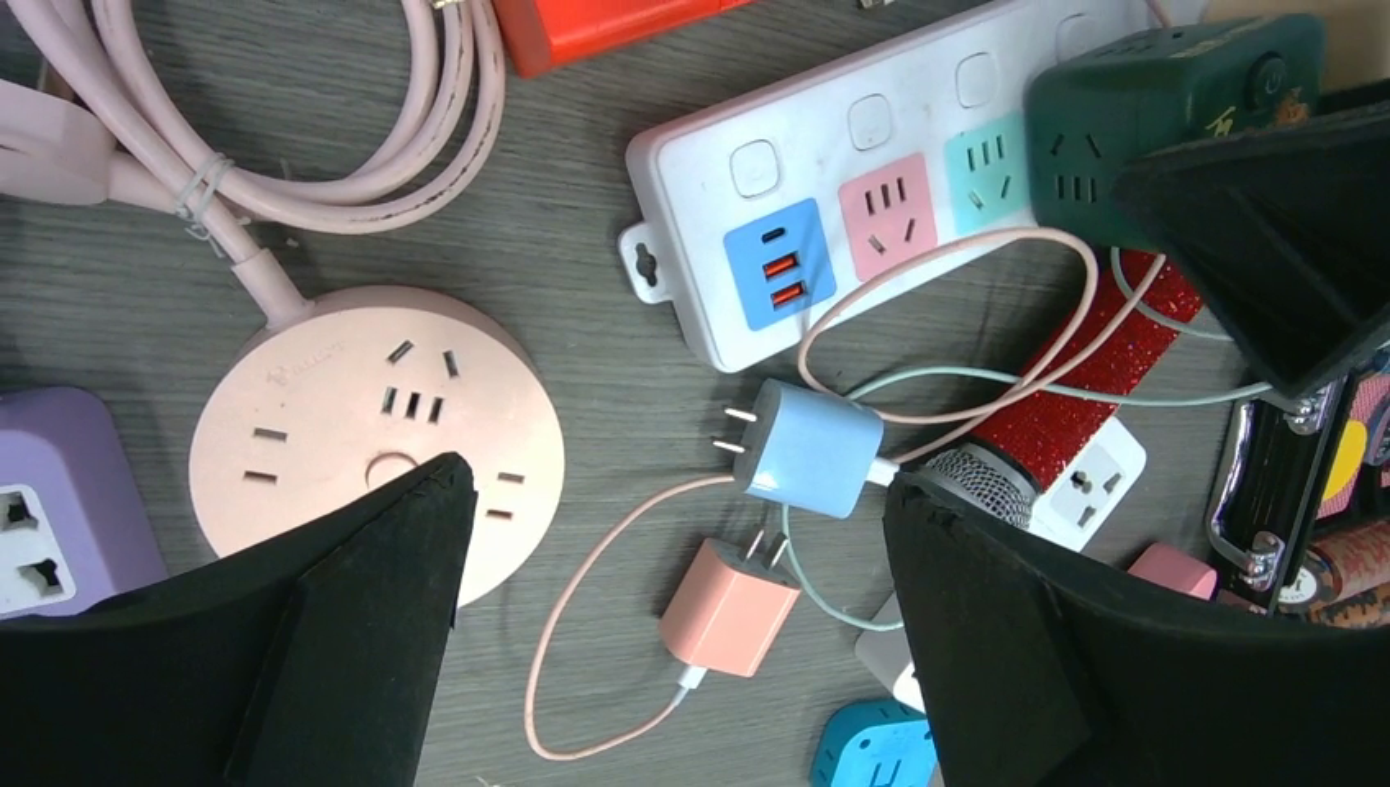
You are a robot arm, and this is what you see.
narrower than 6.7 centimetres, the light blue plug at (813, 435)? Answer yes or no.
Yes.
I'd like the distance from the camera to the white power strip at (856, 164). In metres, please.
Approximately 0.224 metres.
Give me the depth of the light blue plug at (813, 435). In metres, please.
Approximately 0.253 metres.
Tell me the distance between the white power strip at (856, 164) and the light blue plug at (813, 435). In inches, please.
Approximately 3.6 inches.
